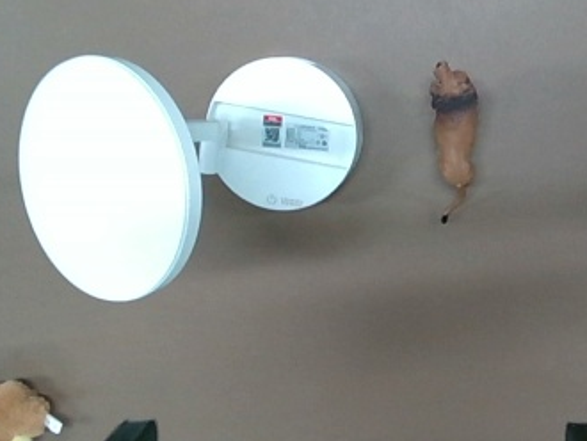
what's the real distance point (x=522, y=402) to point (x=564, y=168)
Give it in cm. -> Approximately 20.2 cm.
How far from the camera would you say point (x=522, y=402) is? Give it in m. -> 0.566 m, roughly.
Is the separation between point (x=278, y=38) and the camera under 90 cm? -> yep
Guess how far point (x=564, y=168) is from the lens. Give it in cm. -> The depth is 51.5 cm.
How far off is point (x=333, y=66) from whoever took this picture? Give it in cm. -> 53.9 cm.
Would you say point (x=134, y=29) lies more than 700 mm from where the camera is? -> nope
